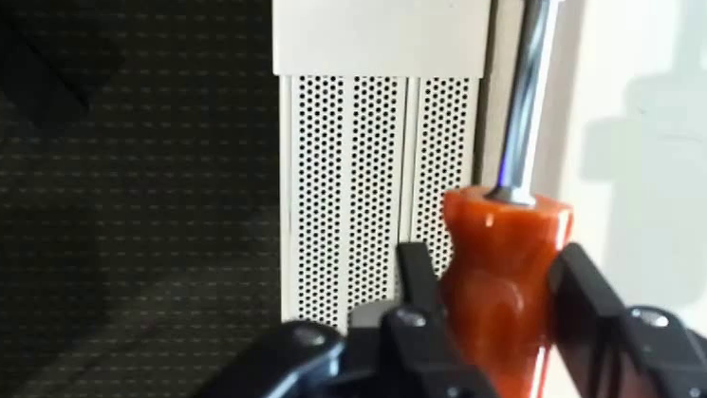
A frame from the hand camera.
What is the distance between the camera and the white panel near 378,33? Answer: 39.6 cm
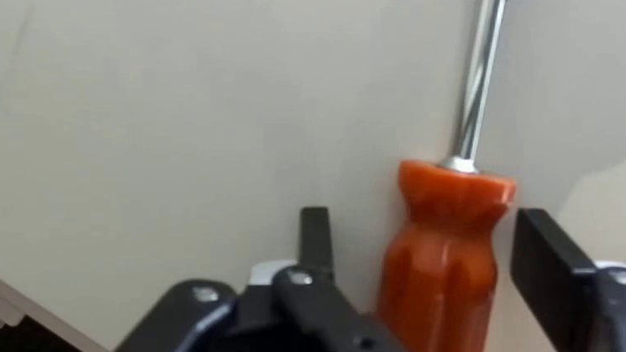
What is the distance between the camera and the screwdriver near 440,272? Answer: 16.0 cm
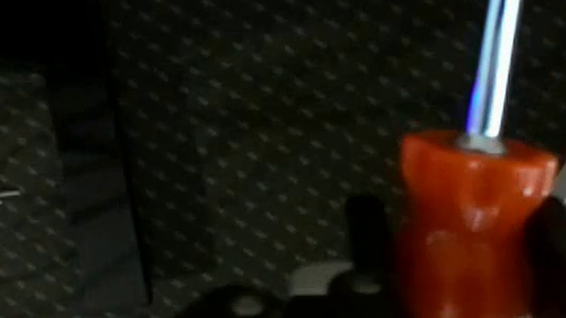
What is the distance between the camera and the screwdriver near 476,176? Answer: 15.6 cm
